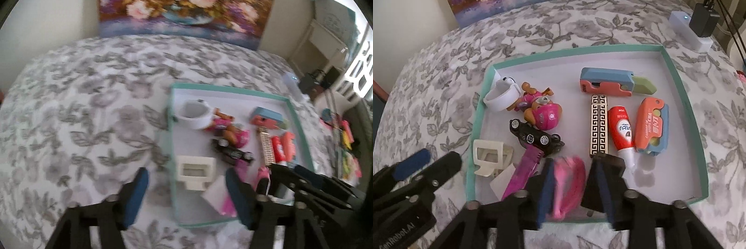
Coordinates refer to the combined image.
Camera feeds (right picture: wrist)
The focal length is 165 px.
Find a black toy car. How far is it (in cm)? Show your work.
Pixel: (535, 137)
Endpoints: (509, 128), (561, 149)
Span in pixels = √((561 - 509)² + (149 - 128)²) = 56 px
Real span ≈ 6.7 cm
Depth = focal length × real span / span in pixels = 165 × 6.7 / 56 = 19.7 cm
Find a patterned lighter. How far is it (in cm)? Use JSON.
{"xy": [599, 126], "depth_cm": 19.3}
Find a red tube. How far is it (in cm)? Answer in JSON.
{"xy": [622, 131], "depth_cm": 18.3}
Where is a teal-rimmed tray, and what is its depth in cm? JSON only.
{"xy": [692, 118], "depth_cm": 17.4}
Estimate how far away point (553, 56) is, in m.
0.249
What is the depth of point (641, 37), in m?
0.277
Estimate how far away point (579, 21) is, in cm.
31.8
